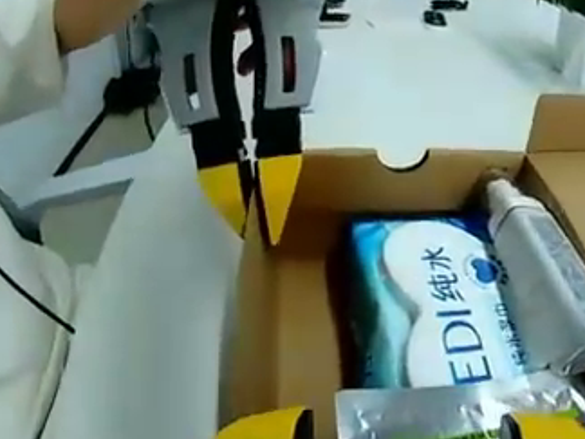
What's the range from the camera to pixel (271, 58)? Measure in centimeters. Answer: 16.3 cm
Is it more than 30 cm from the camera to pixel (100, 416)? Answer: No
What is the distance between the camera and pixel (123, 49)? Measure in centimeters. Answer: 210.8 cm
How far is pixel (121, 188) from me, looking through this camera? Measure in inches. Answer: 18.6 in
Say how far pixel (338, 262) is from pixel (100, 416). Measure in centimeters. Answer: 19.1 cm
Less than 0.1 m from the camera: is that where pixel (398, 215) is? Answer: No
